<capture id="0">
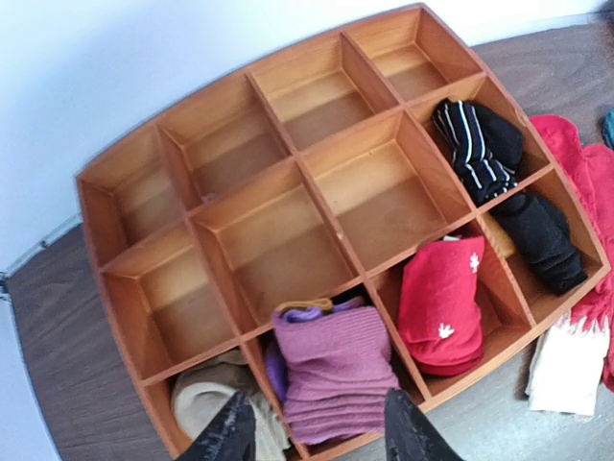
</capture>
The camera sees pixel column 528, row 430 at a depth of 19.8 centimetres.
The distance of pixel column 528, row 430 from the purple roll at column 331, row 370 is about 19.4 centimetres.
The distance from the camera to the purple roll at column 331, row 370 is 16.7 centimetres.
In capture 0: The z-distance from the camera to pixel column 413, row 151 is 22.5 centimetres.
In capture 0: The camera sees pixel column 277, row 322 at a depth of 16.6 centimetres.
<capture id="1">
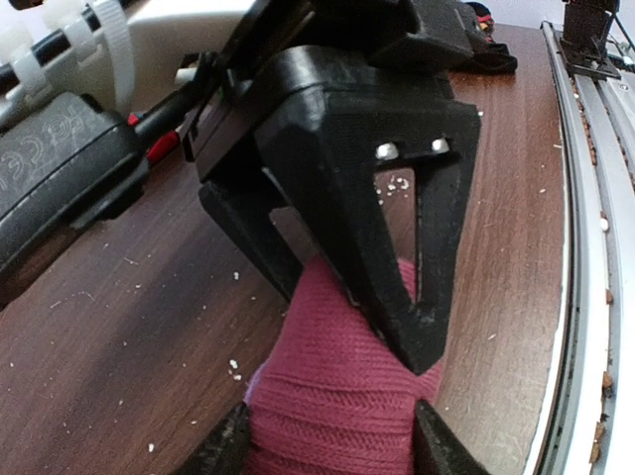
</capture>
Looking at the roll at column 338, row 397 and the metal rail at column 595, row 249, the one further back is the metal rail.
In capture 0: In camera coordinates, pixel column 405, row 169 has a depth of 24.2 centimetres.
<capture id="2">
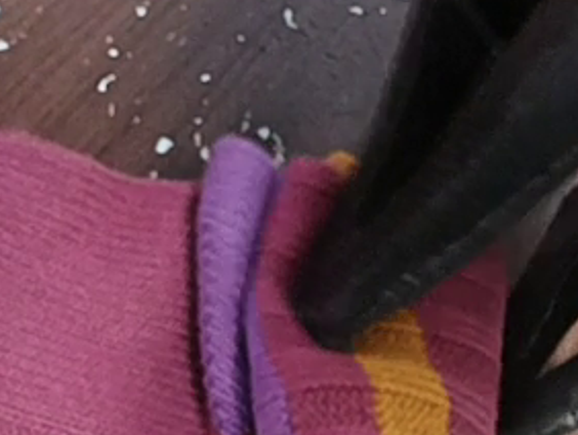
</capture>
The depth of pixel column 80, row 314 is 10.0 centimetres.
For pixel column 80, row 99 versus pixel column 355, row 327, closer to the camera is pixel column 355, row 327.
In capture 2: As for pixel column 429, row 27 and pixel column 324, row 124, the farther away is pixel column 324, row 124.
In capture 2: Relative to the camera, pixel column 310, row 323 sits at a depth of 9.5 centimetres.
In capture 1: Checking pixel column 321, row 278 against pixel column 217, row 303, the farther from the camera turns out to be pixel column 217, row 303.
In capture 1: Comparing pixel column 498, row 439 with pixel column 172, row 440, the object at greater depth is pixel column 172, row 440.
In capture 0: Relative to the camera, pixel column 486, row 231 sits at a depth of 18.3 centimetres.
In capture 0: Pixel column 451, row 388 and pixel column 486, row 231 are 9.8 centimetres apart.
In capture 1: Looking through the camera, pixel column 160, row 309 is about 16.5 centimetres away.
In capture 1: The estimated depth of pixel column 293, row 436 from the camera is 7.6 centimetres.
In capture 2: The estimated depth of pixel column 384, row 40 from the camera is 18.4 centimetres.
